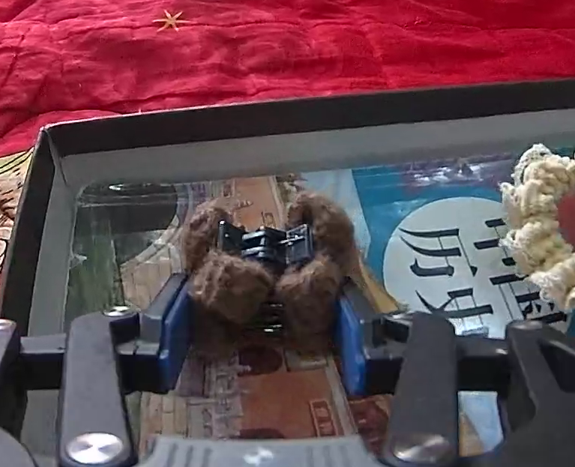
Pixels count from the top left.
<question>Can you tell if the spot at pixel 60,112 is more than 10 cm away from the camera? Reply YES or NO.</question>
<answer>YES</answer>
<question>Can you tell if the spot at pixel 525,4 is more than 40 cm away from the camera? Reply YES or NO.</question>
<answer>NO</answer>
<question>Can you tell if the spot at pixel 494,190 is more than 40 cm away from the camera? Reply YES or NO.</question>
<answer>NO</answer>
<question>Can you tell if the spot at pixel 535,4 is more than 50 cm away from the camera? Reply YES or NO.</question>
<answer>NO</answer>
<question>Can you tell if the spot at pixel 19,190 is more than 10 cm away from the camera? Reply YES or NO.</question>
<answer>YES</answer>
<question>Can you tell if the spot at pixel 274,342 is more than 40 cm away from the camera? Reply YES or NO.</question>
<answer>NO</answer>
